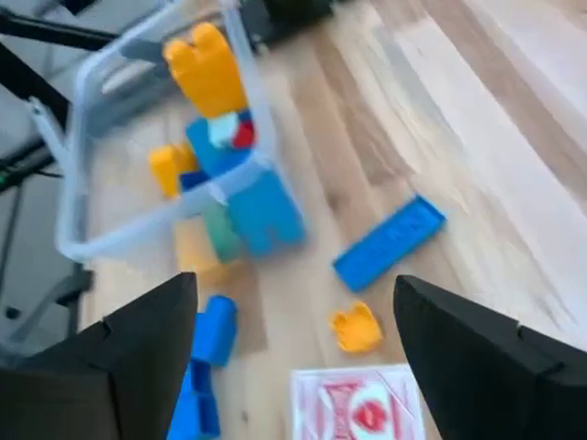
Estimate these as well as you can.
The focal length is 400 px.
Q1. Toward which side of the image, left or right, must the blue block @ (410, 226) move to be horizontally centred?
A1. left

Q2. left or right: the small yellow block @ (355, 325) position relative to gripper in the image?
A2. right

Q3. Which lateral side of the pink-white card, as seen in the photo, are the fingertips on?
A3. left

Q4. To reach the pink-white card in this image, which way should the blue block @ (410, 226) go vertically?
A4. down

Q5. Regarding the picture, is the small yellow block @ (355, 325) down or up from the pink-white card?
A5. up

